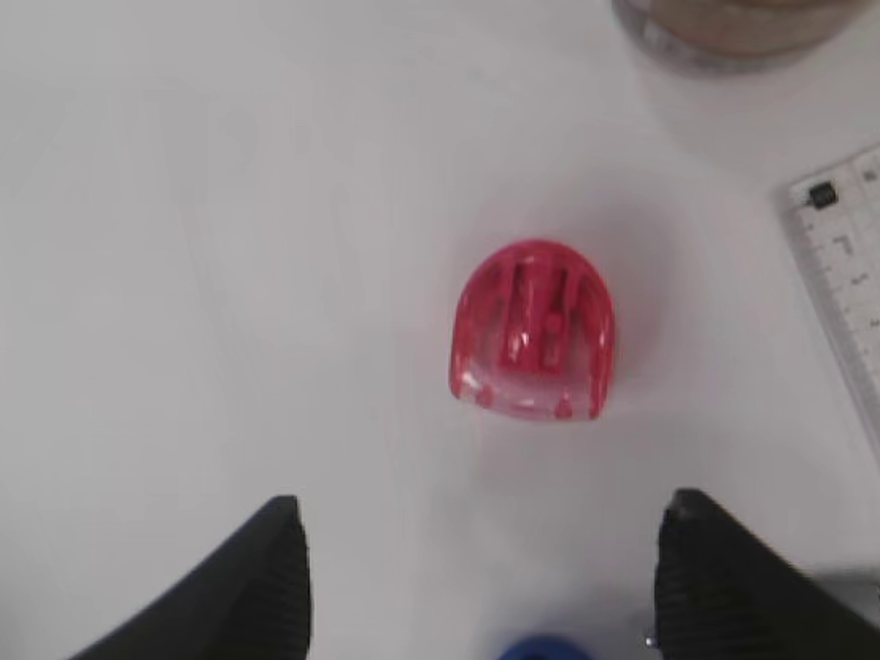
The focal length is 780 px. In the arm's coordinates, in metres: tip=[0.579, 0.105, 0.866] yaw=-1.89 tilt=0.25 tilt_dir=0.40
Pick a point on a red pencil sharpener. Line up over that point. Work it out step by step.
Red pencil sharpener: pixel (534, 322)
Where the gripper would land: (516, 404)
Offset right in the image ≈ 0.004 m
Offset up in the image ≈ 0.019 m
Image right, in the arm's axes = (cos(yaw), sin(yaw)) = (cos(-1.89), sin(-1.89)) = (-0.314, -0.949)
Image up, in the arm's axes = (-sin(yaw), cos(yaw)) = (0.949, -0.314)
Move = offset right · image right + offset up · image up = 0.004 · (-0.314, -0.949) + 0.019 · (0.949, -0.314) = (0.017, -0.010) m
Goal = tip + move = (0.579, 0.105) + (0.017, -0.010) = (0.596, 0.095) m
Distance to move = √(0.017² + (-0.010)²) = 0.01972 m
Lined up to begin with (within 0.02 m)? 0.01972 < 0.02, so yes
